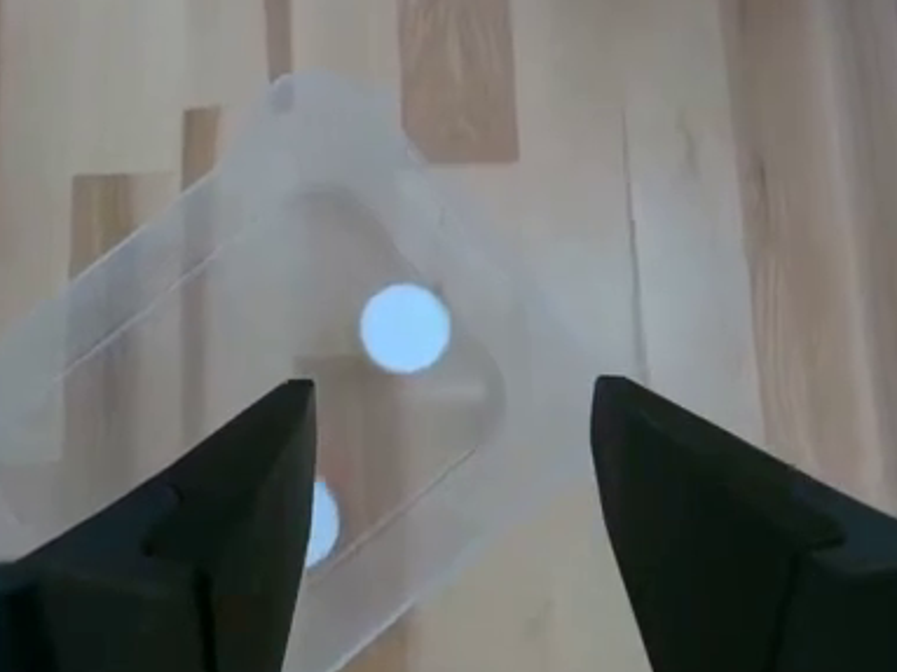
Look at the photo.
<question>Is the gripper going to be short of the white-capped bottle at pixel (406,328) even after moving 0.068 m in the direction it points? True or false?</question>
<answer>true</answer>
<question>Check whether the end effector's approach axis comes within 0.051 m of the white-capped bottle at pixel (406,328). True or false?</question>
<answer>true</answer>
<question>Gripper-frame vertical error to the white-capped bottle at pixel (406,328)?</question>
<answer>0.040 m down</answer>
